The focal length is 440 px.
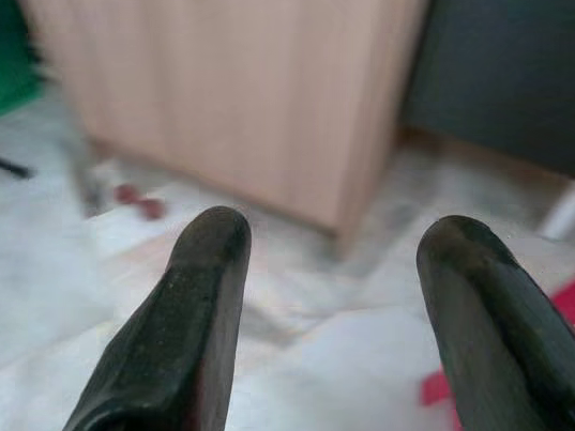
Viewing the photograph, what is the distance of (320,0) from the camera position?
473 millimetres

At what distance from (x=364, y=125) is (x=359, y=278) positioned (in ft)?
1.051

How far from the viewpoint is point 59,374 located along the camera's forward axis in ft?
2.115

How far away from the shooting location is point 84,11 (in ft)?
2.091

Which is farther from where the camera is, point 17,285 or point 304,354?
point 17,285

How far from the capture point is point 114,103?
0.769 metres

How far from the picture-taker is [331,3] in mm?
469

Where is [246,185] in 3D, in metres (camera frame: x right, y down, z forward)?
(-0.071, -0.052, 0.761)

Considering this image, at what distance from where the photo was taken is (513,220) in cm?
87.5

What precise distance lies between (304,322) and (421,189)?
40.6 centimetres

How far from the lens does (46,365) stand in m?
0.654

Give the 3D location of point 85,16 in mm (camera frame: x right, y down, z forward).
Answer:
(-296, -292, 644)

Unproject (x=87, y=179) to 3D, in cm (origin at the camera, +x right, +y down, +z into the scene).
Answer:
(-40.9, -7.4, 89.9)

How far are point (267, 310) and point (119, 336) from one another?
0.680 m

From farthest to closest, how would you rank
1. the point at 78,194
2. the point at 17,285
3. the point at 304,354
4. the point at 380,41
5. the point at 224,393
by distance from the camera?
1. the point at 78,194
2. the point at 17,285
3. the point at 304,354
4. the point at 380,41
5. the point at 224,393

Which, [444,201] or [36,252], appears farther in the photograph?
[444,201]

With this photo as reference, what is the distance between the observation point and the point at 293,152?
649 mm

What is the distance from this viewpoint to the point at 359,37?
48.3 cm

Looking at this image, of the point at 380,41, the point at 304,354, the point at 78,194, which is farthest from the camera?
the point at 78,194

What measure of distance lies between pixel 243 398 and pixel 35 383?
0.989 ft

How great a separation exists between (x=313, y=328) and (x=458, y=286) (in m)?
0.652

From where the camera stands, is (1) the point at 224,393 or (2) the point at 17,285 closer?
(1) the point at 224,393

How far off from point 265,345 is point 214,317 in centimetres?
64.8
